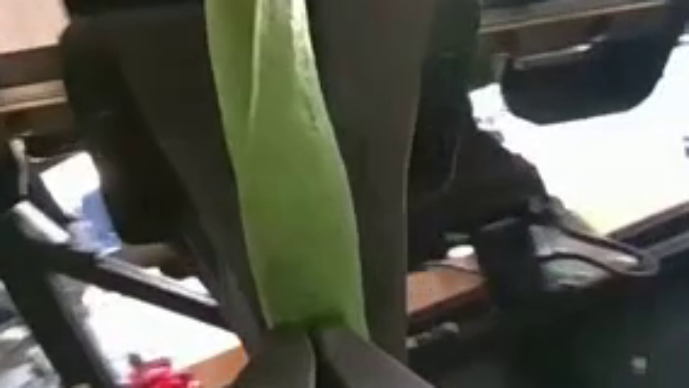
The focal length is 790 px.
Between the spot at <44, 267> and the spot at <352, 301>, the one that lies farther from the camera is the spot at <44, 267>.
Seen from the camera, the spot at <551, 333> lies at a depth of 63 centimeters.
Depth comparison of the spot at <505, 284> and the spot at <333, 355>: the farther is the spot at <505, 284>.
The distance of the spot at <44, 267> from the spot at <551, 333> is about 40 centimeters.
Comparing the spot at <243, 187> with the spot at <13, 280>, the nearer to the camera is the spot at <243, 187>.
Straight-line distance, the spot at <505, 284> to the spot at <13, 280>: 39 centimeters.
